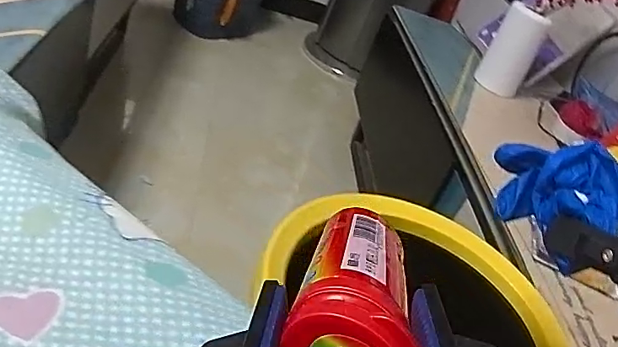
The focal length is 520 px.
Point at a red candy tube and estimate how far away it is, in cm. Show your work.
Position in the image: (346, 342)
Opposite edges: (297, 295), (417, 344)
Apparent size = sqrt((417 - 297)**2 + (344 - 295)**2) = 130 px
Physical size ~ 2.7 cm
Depth = focal length * physical size / apparent size = 520 * 2.7 / 130 = 10.8 cm
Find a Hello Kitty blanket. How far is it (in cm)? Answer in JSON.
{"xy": [9, 293], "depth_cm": 19.8}
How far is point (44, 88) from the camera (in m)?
0.765
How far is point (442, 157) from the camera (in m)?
0.885
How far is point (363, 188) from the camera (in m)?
1.344
